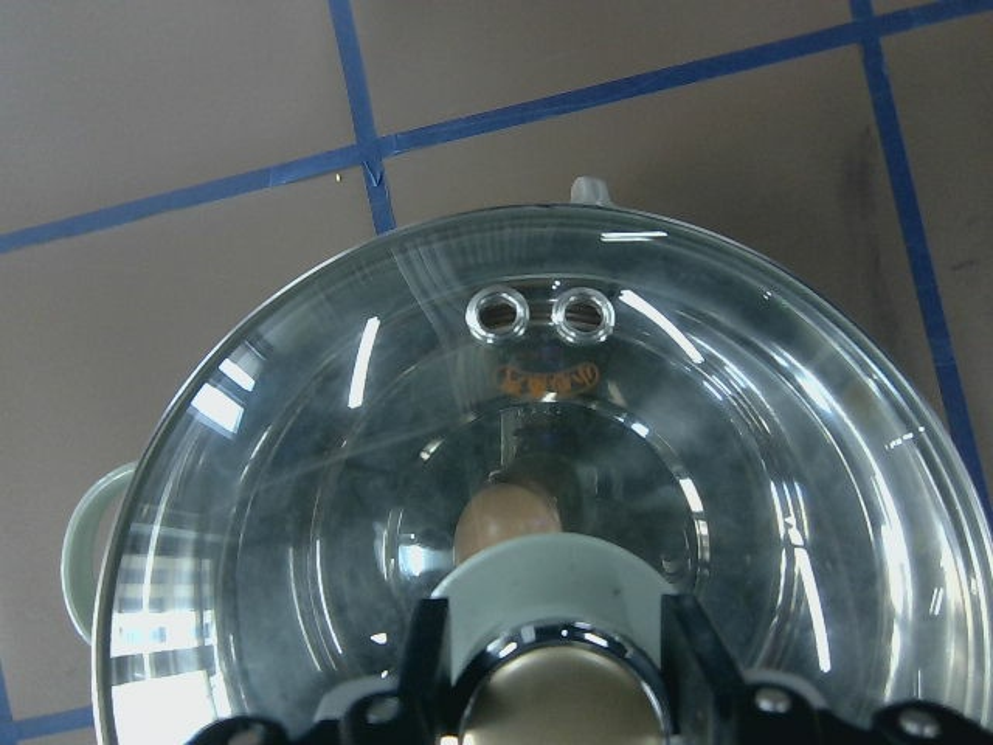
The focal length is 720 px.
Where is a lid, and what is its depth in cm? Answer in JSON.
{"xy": [612, 373], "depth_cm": 25.3}
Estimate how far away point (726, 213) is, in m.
0.34
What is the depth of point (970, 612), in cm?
18.9
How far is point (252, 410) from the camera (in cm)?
21.9
